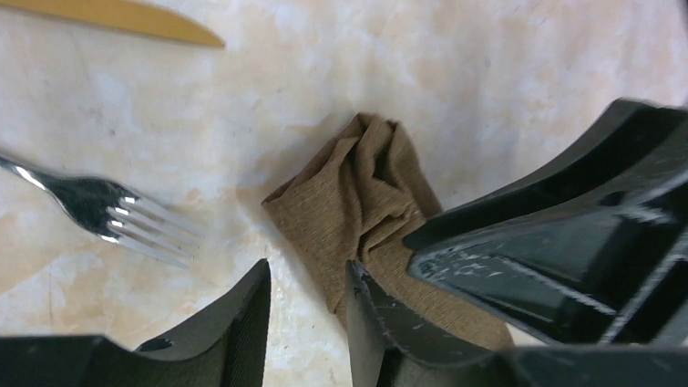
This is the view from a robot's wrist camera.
does the tool need to go right to center on the cloth at (356, 201)
Return JSON. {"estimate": true}
Which way to the silver fork at (107, 209) from the tool tip, left or right? Return JSON. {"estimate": "left"}
How far do I shift left or right to line up with the gold-bladed knife at (144, 18)? Use cm. Roughly is fine. Return JSON. Use signs: + is right. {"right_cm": -7}
For this image, determine the depth of the silver fork at (107, 209). Use cm. Roughly is fine. Return JSON. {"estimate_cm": 16}
